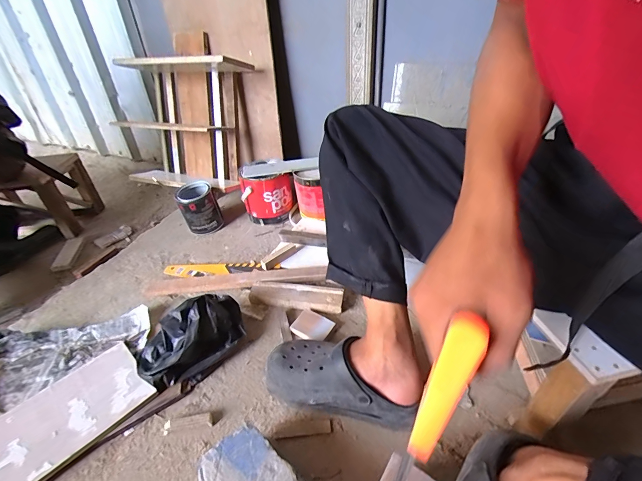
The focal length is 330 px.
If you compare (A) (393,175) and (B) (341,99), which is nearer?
(A) (393,175)

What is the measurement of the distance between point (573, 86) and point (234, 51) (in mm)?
1037

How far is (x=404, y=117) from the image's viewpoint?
1.824 ft

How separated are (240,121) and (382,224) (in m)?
0.78

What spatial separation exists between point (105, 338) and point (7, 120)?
781 mm

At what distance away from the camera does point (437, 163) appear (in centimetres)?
53.4

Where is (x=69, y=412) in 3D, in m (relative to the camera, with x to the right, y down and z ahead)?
(-0.422, 0.288, 0.550)

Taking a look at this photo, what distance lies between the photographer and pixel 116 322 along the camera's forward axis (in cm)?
71.9

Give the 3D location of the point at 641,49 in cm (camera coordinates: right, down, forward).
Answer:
(18.9, -11.3, 19.4)

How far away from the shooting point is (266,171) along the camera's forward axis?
0.97 meters

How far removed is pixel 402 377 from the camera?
489mm

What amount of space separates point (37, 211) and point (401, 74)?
4.094 feet

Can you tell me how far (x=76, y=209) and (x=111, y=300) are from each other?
23.51 inches

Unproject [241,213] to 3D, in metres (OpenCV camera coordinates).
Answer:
(-0.268, -0.090, 1.105)

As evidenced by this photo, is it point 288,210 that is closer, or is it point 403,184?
point 403,184

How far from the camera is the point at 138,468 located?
19.54 inches

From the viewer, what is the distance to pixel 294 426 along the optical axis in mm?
532

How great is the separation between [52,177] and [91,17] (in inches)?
66.26

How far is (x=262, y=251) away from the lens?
0.93m

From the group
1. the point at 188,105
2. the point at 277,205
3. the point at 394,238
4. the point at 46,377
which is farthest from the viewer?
the point at 188,105

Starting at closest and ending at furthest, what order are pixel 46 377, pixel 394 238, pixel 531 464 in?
1. pixel 531 464
2. pixel 394 238
3. pixel 46 377

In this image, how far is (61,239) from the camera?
1.11 metres

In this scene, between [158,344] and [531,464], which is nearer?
[531,464]
